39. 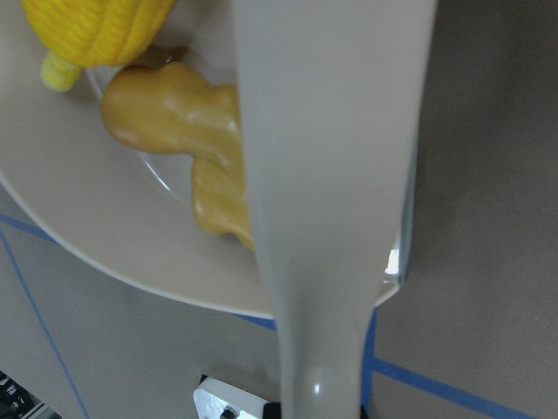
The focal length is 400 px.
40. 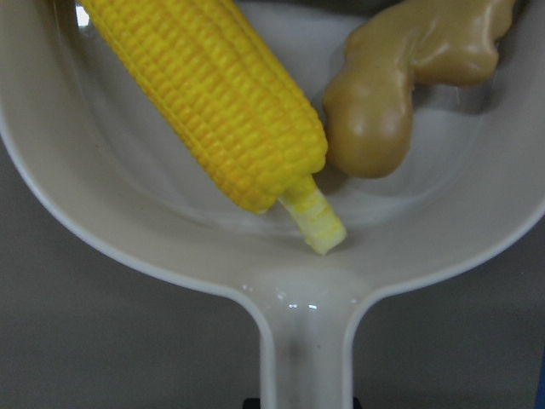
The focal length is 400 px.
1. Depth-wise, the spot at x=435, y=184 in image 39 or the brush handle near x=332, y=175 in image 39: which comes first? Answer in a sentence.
Out of the spot at x=435, y=184 in image 39 and the brush handle near x=332, y=175 in image 39, closest to the camera is the brush handle near x=332, y=175 in image 39.
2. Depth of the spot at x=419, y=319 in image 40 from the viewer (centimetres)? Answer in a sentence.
The spot at x=419, y=319 in image 40 appears at a camera distance of 21.3 centimetres.
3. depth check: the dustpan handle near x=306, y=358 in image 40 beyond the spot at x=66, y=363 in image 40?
no
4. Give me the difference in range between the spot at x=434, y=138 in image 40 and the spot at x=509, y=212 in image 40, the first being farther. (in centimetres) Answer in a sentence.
The spot at x=434, y=138 in image 40 sits deeper in the scene than the spot at x=509, y=212 in image 40, by 4.1 centimetres.
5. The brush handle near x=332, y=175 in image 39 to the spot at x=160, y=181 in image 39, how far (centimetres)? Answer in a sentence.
The real-world distance between the brush handle near x=332, y=175 in image 39 and the spot at x=160, y=181 in image 39 is approximately 13.7 centimetres.
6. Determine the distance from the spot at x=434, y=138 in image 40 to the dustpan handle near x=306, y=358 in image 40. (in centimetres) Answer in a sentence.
distance from the spot at x=434, y=138 in image 40 to the dustpan handle near x=306, y=358 in image 40 is roughly 12.5 centimetres
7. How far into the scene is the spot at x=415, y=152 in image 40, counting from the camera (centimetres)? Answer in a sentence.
Along the camera's viewing axis, the spot at x=415, y=152 in image 40 is 19.9 centimetres out.
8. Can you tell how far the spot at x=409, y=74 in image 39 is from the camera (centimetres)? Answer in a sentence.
Looking through the camera, the spot at x=409, y=74 in image 39 is about 10.2 centimetres away.
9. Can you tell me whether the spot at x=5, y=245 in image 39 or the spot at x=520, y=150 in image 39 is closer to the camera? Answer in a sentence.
Between the spot at x=5, y=245 in image 39 and the spot at x=520, y=150 in image 39, the one closer to the camera is the spot at x=520, y=150 in image 39.
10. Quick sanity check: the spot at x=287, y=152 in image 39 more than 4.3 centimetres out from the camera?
yes
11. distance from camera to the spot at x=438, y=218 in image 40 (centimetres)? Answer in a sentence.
Judging by eye, the spot at x=438, y=218 in image 40 is 18.2 centimetres from the camera.
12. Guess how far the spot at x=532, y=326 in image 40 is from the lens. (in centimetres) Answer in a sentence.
The spot at x=532, y=326 in image 40 has a depth from the camera of 22.2 centimetres.
